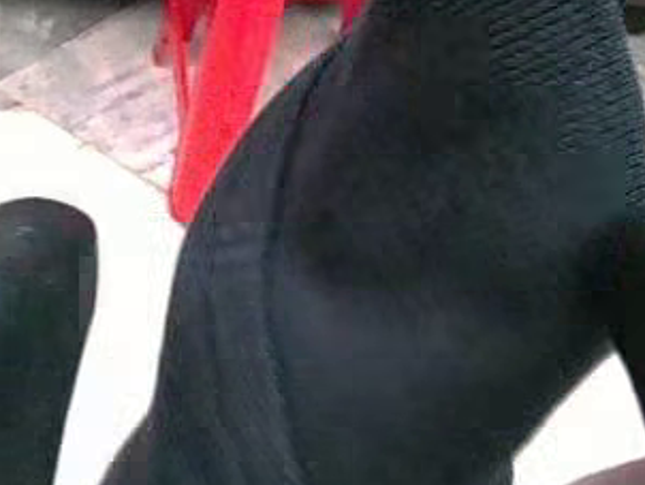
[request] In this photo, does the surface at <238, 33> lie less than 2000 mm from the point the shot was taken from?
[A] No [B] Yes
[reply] B
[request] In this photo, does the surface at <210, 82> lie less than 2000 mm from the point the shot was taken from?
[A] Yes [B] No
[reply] A
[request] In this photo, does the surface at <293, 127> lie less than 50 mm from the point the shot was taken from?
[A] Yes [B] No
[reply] B
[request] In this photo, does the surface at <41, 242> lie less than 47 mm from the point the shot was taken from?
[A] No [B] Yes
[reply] A
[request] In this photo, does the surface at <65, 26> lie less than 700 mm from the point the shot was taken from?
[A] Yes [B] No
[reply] B
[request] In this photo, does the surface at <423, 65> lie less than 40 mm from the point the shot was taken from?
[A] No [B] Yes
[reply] A
